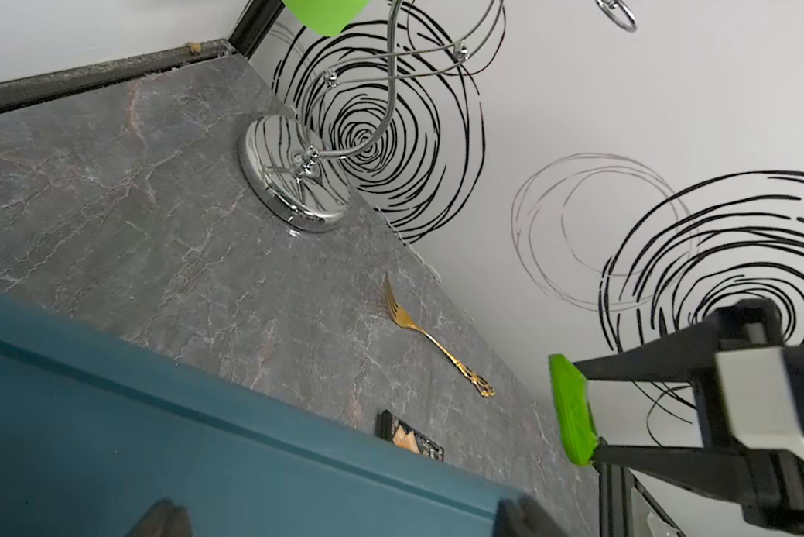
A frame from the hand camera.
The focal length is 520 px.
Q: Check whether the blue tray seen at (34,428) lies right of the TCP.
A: Nope.
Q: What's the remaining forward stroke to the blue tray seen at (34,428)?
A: Depth-wise, along the approach, the blue tray seen at (34,428) lies in front of the fingers by 0.7 inches.
